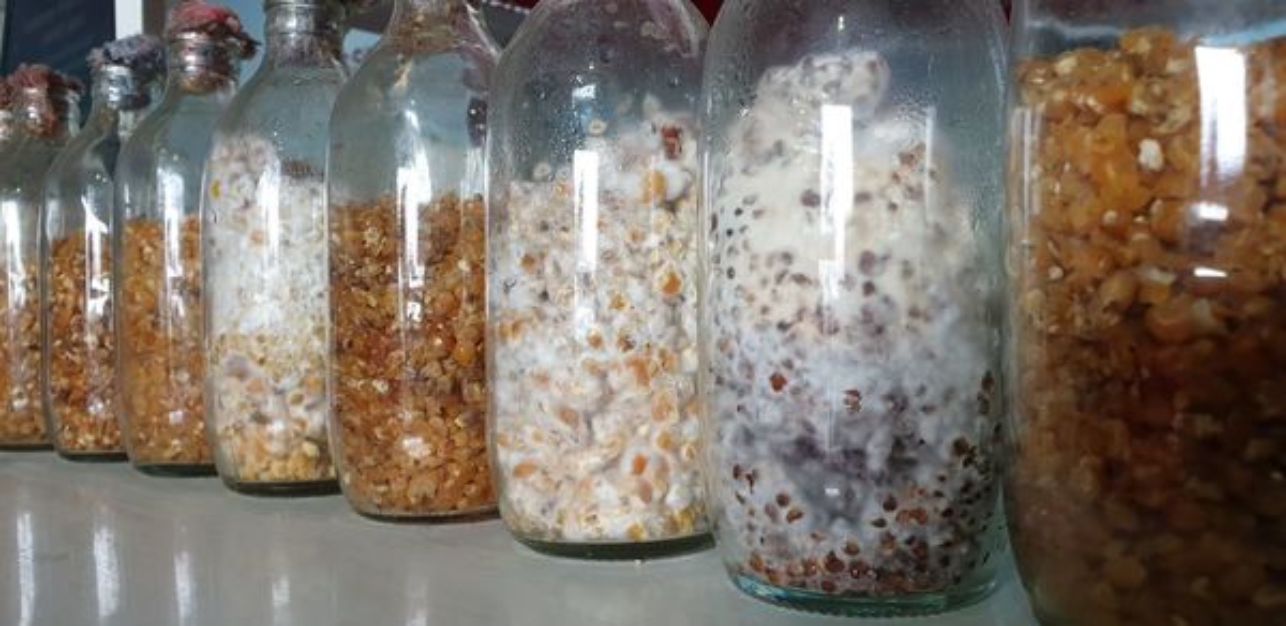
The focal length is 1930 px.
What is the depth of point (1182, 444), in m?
0.642
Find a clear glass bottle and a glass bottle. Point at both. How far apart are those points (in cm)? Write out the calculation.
Clear glass bottle: pixel (88, 260), depth: about 111.3 cm
Glass bottle: pixel (170, 254), depth: about 102.5 cm
Offset across the image: about 6.9 cm
Depth offset = 111.3 - 102.5 = 8.8 cm
Straight-line distance = sqrt(offset across the image^2 + depth offset^2) = sqrt(6.9^2 + 8.8^2) = 11.2 cm
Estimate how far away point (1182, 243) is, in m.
0.641
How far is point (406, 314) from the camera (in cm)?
87.5
